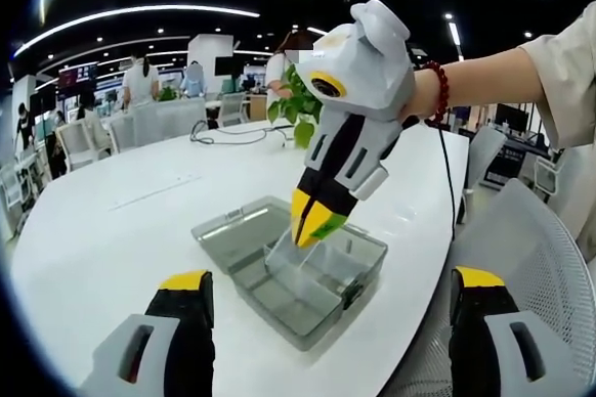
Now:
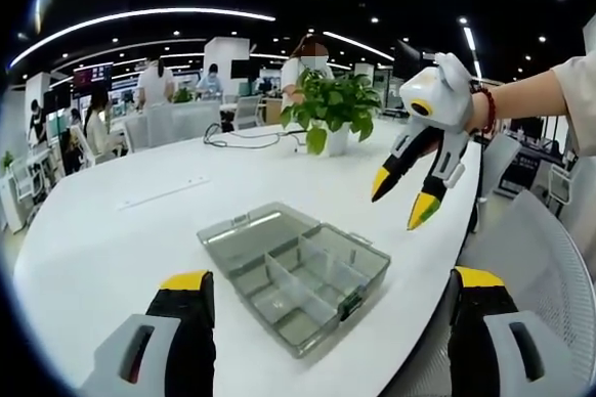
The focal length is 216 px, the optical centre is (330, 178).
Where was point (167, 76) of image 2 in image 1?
[153, 74]
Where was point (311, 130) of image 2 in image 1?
[299, 124]
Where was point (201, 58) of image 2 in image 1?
[184, 56]
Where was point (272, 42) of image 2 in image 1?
[256, 38]
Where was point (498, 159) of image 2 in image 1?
[483, 151]
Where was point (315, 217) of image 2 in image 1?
hidden
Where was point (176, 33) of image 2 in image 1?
[160, 31]
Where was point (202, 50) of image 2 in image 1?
[186, 48]
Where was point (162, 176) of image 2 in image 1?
[150, 175]
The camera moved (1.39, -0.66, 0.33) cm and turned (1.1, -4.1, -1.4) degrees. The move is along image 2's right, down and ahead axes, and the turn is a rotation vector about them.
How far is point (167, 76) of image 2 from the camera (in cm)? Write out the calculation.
In image 1: (153, 74)
Lens distortion: too large to triangulate
Depth ~ 166.8 cm
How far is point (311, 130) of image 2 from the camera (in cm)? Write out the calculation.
In image 1: (299, 124)
Lens distortion: small
With the camera's turn undone = (299, 124) rotated by (-1.1, 4.1, 1.4) degrees = (316, 128)
Shift in x = 316 - 311 = 5 px, too small to triangulate
Depth ~ 70.8 cm
